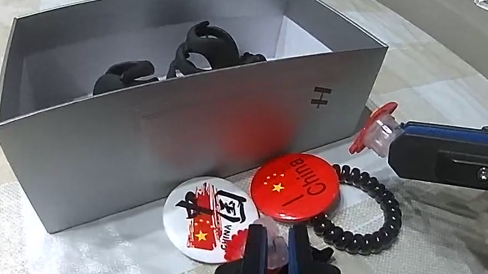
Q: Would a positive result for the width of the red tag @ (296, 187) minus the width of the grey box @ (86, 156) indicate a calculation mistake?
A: yes
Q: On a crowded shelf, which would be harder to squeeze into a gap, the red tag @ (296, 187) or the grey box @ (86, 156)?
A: the grey box
